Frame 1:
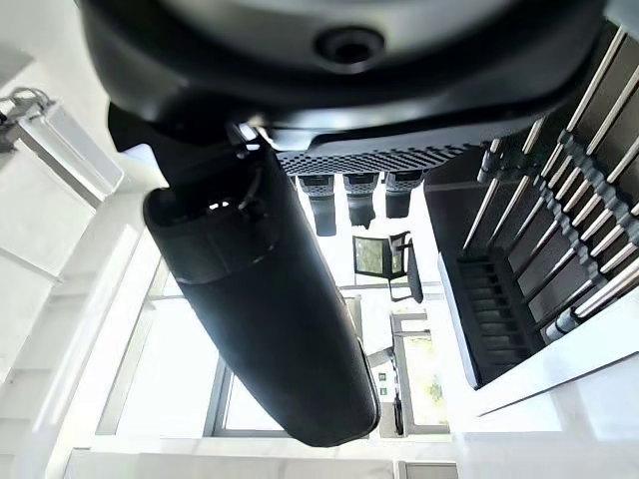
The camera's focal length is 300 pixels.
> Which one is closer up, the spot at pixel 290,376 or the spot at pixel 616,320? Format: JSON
{"estimate": "spot at pixel 290,376"}
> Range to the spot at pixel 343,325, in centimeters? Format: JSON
{"estimate_cm": 8.2}
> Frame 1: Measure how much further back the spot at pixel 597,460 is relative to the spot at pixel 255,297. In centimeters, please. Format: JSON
{"estimate_cm": 6.7}
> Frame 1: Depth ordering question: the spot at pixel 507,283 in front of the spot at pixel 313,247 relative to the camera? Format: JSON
{"estimate": false}
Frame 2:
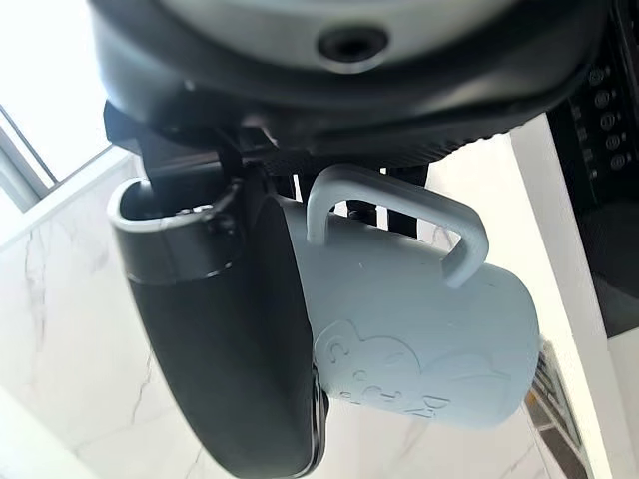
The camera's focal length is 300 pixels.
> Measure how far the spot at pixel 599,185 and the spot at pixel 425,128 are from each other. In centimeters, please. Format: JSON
{"estimate_cm": 42.1}
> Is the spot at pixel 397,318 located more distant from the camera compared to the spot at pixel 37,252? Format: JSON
{"estimate": false}
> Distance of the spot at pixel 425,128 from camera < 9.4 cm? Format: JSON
{"estimate": true}
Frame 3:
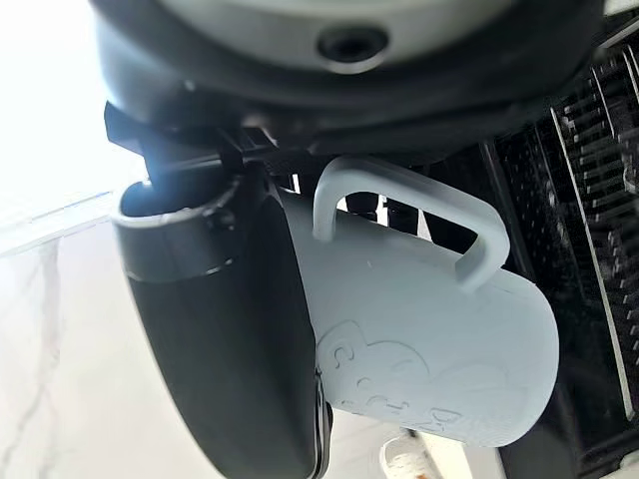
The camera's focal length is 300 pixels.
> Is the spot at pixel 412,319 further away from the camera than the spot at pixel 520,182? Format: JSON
{"estimate": false}
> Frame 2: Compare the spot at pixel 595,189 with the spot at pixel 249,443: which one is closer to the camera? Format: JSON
{"estimate": "spot at pixel 249,443"}
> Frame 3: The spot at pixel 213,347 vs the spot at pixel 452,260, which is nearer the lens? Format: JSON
{"estimate": "spot at pixel 213,347"}
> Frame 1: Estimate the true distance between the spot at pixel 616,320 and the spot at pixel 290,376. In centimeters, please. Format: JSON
{"estimate_cm": 13.4}
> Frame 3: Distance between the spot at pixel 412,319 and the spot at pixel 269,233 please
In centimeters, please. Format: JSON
{"estimate_cm": 6.0}
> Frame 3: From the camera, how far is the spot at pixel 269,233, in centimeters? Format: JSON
{"estimate_cm": 6.6}
